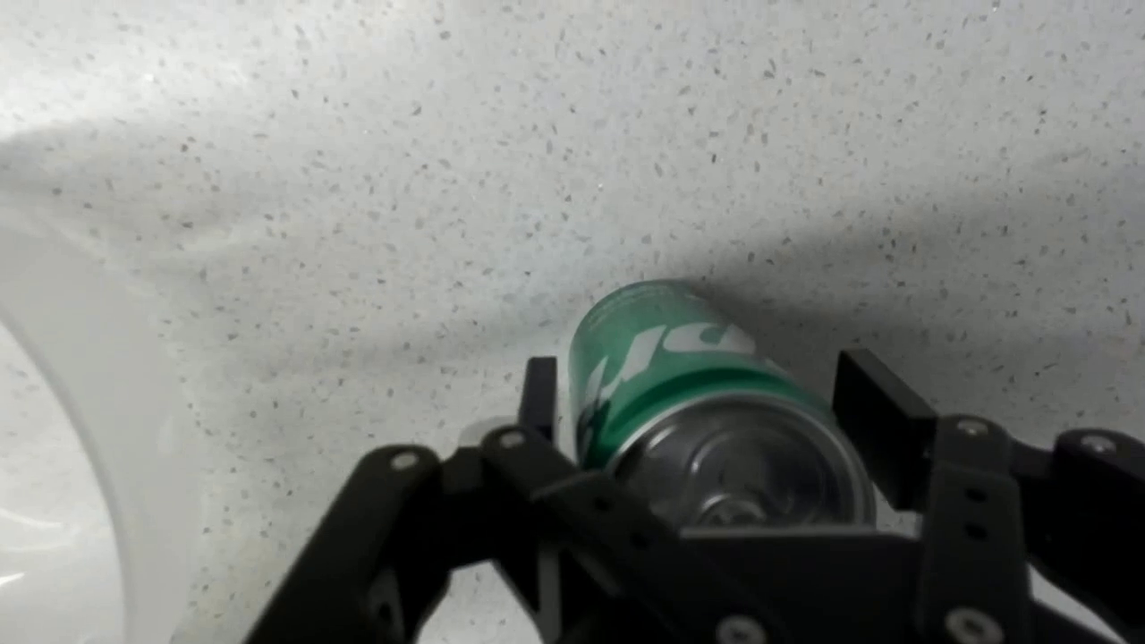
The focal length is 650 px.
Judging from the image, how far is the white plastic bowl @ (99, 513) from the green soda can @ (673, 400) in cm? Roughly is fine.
Somewhere around 22 centimeters.
